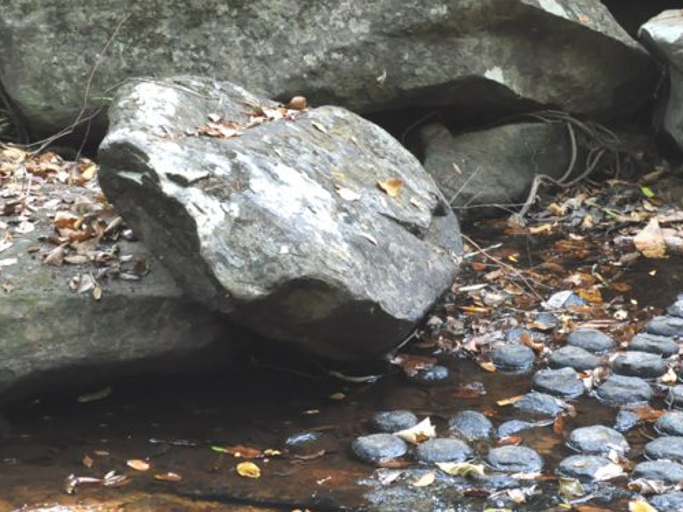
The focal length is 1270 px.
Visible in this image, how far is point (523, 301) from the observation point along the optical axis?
4910 millimetres

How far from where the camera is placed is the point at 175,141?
3.95 meters

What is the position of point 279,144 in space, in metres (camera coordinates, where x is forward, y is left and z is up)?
(4.40, 0.21, 0.39)

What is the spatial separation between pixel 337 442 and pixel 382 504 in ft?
1.45

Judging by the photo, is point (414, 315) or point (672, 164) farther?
point (672, 164)

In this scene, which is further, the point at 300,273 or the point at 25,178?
the point at 25,178

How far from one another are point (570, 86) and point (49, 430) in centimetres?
331

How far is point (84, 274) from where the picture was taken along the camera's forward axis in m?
4.23

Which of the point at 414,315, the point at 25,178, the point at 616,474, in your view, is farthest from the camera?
the point at 25,178

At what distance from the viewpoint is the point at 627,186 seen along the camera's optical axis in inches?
246

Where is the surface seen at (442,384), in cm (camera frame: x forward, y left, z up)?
(421, -34, -42)

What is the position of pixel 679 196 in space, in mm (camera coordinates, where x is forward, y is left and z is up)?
(6122, -1661, 289)

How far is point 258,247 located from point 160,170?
0.37m

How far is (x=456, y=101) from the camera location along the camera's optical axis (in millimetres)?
6099

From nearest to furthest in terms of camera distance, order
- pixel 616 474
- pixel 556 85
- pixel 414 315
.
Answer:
pixel 616 474 < pixel 414 315 < pixel 556 85

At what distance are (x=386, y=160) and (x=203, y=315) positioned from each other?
1053mm

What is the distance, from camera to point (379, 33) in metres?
5.86

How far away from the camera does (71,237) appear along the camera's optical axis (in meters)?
4.43

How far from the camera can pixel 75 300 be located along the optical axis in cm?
413

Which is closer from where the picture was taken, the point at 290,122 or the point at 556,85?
the point at 290,122

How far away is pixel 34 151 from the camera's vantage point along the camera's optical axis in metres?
5.90

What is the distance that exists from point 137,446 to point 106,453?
0.10 metres

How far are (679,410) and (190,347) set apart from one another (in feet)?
5.13
